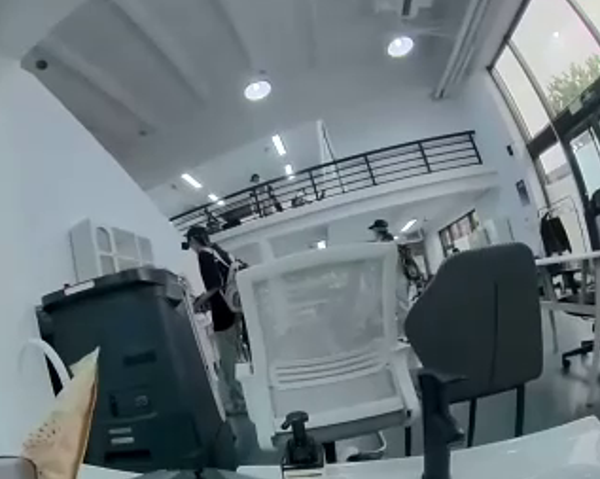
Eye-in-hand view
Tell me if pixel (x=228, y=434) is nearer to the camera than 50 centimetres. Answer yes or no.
No.
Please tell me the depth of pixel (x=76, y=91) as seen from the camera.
396 centimetres.
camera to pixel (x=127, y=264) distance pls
236 centimetres.
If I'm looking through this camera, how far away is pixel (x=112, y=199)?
277 centimetres.
